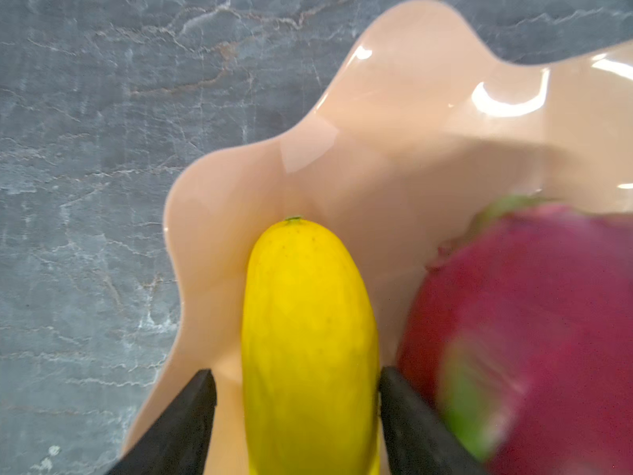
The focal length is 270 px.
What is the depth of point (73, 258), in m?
0.173
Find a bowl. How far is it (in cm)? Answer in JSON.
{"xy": [435, 127], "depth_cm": 11.8}
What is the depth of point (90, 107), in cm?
17.7
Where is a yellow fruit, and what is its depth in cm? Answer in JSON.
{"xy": [308, 325], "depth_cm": 8.4}
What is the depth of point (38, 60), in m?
0.183
